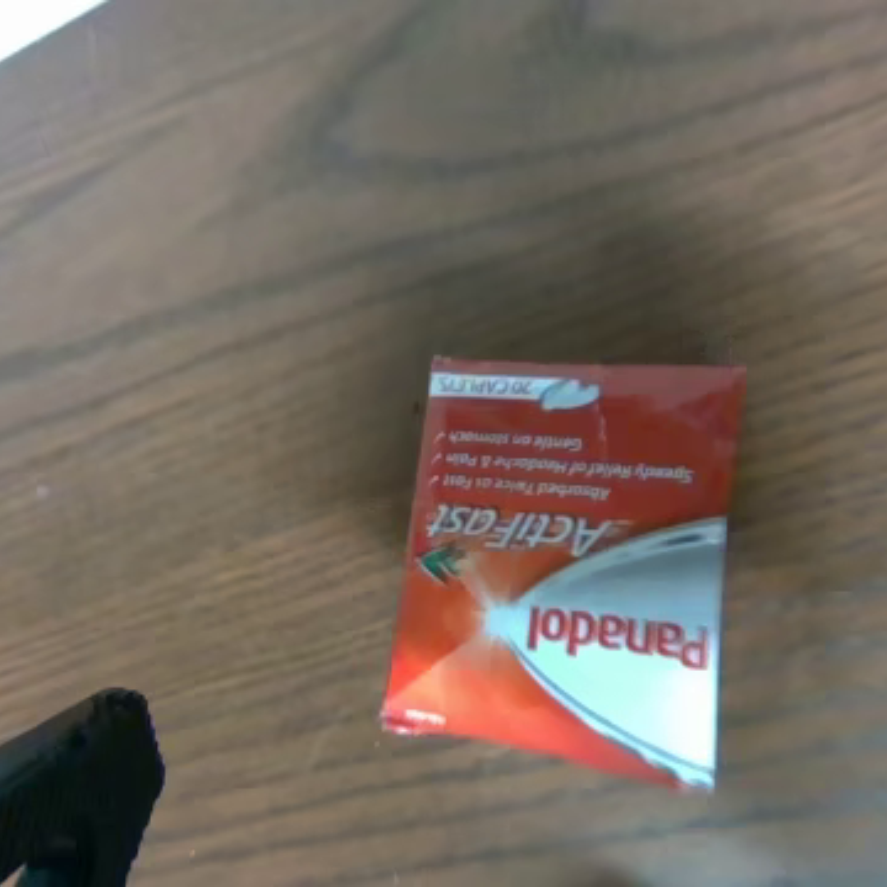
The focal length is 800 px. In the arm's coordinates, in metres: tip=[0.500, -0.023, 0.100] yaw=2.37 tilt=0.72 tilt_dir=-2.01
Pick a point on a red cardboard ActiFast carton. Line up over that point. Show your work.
Red cardboard ActiFast carton: pixel (555, 631)
Where the gripper would land: (607, 686)
Error right in the picture ≈ -0.010 m
Error up in the picture ≈ 0.011 m
Picture right, in the arm's axes = (cos(yaw), sin(yaw)) = (cos(2.37), sin(2.37)) = (-0.717, 0.697)
Picture up, in the arm's axes = (-sin(yaw), cos(yaw)) = (-0.697, -0.717)
Move = error right · picture right + error up · picture up = -0.010 · (-0.717, 0.697) + 0.011 · (-0.697, -0.717) = (0.000, -0.015) m
New position = tip + move = (0.500, -0.023) + (0.000, -0.015) = (0.500, -0.038) m
Length of the move = √(0.000² + (-0.015)²) = 0.015 m
Lined up before moving (within 0.02 m)? 0.015 < 0.02, so yes
